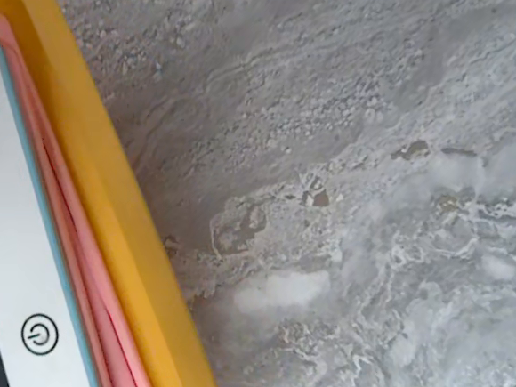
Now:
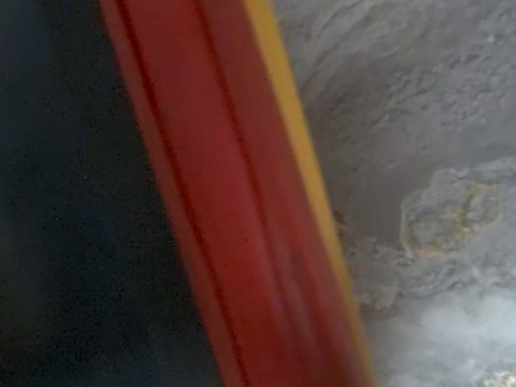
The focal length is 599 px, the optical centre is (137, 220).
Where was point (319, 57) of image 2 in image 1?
[146, 135]
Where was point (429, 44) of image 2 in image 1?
[210, 122]
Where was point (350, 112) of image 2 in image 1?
[169, 169]
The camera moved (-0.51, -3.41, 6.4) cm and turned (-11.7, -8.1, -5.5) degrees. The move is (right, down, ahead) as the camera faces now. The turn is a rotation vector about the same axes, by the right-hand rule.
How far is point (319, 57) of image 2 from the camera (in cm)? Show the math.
In image 1: (146, 135)
Lens distortion: small, but non-square pixels can throw off triangulation
Depth by eye ≈ 14.3 cm
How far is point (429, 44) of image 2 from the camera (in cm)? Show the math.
In image 1: (210, 122)
Lens distortion: small, but non-square pixels can throw off triangulation
Depth by eye ≈ 13.5 cm
